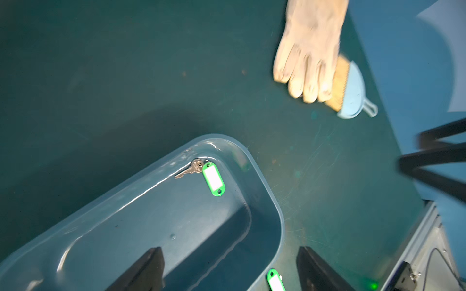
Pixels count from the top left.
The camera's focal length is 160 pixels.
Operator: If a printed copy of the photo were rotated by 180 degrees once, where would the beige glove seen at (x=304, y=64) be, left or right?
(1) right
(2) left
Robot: (2) left
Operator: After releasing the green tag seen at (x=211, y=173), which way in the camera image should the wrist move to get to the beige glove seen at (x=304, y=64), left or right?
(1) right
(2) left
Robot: (1) right
